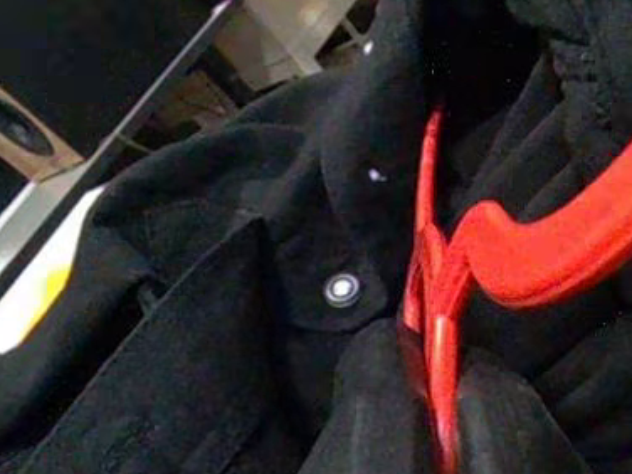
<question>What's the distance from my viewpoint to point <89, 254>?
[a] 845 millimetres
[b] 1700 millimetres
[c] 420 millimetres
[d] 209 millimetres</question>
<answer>[d] 209 millimetres</answer>
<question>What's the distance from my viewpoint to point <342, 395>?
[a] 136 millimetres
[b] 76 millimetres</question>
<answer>[b] 76 millimetres</answer>
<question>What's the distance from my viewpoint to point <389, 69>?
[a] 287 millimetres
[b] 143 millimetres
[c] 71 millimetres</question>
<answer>[b] 143 millimetres</answer>
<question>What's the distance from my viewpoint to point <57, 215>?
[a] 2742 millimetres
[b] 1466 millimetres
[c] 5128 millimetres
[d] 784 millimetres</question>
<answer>[d] 784 millimetres</answer>
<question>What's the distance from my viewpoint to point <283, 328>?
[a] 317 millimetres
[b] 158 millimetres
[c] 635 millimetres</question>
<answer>[b] 158 millimetres</answer>
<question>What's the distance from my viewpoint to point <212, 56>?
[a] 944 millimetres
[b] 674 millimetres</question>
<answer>[a] 944 millimetres</answer>
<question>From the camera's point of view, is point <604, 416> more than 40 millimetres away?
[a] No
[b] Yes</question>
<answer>[b] Yes</answer>
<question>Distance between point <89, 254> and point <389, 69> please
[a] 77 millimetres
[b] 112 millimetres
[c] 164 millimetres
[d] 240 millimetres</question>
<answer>[b] 112 millimetres</answer>
